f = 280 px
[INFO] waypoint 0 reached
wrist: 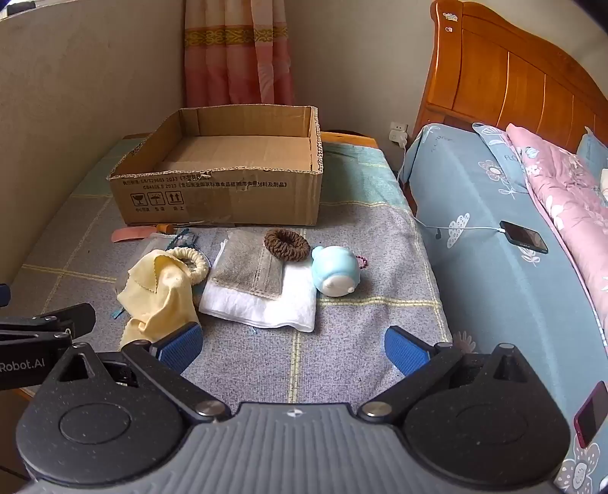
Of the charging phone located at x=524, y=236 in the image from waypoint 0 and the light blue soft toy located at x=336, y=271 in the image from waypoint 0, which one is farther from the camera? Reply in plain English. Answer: The farther one is the charging phone.
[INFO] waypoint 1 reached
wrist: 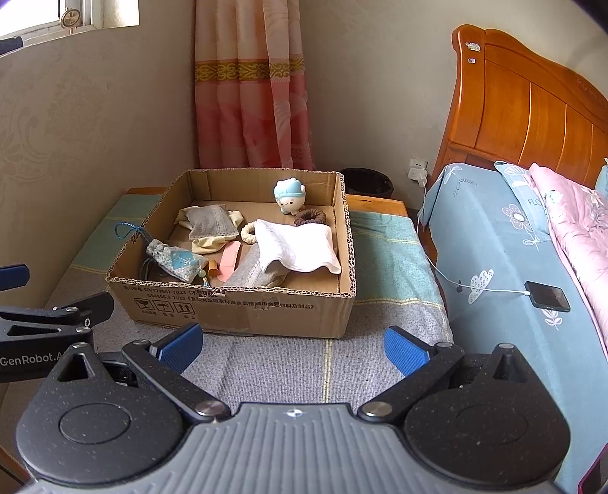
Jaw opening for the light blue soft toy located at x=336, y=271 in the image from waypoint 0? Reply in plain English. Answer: The light blue soft toy located at x=336, y=271 in the image from waypoint 0: about 4.6 cm.
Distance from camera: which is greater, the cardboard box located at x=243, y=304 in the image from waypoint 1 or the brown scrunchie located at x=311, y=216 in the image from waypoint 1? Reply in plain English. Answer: the brown scrunchie
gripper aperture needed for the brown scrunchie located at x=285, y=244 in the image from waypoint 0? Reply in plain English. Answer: It measures about 4.8 cm.
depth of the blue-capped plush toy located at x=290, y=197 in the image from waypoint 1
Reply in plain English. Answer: Looks like 40.3 cm.
